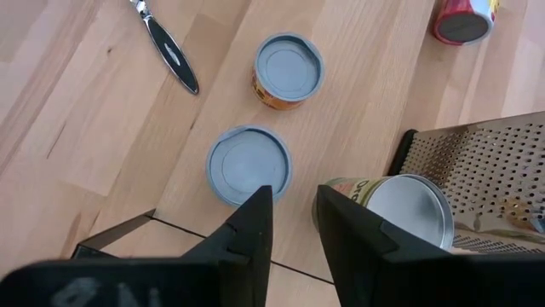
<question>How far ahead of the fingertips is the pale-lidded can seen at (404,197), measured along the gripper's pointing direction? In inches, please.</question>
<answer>3 in.</answer>
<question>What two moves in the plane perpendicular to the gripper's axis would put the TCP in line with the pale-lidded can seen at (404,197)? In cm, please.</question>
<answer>It's 8 cm to the right and 4 cm down in the gripper's frame.</answer>
